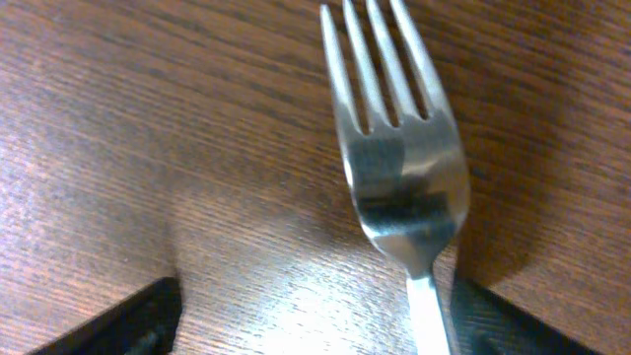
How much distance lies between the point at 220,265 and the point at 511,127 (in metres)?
0.090

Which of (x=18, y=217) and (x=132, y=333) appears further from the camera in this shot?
(x=18, y=217)

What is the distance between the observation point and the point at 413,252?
0.256ft

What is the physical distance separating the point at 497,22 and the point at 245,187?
0.077 meters

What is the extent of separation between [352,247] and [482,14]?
69 millimetres

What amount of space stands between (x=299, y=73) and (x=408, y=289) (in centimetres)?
7.0

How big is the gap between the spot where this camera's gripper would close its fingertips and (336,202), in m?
0.029

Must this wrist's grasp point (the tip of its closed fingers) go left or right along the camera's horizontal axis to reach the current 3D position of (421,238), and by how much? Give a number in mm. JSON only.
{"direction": "right", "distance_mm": 26}

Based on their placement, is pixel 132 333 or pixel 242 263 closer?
pixel 132 333

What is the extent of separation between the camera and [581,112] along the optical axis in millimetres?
83

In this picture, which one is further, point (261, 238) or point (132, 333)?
point (261, 238)

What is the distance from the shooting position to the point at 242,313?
0.099 metres

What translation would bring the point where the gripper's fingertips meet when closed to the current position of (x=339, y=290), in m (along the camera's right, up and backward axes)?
(0.008, 0.000, -0.002)

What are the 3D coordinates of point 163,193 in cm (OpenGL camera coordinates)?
(-4.2, -0.5, -9.0)

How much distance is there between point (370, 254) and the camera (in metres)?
0.094

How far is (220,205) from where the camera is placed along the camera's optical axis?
0.297ft

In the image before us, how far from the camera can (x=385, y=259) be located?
0.309 ft

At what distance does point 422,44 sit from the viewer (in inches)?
3.06

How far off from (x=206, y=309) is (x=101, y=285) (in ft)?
0.108

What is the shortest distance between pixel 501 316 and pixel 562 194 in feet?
0.141

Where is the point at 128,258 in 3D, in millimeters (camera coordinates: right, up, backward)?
(-55, -25, -95)

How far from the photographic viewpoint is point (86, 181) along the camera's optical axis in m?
0.090

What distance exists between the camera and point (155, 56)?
8.2cm

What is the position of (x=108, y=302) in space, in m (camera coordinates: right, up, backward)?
(-0.063, -0.039, -0.099)
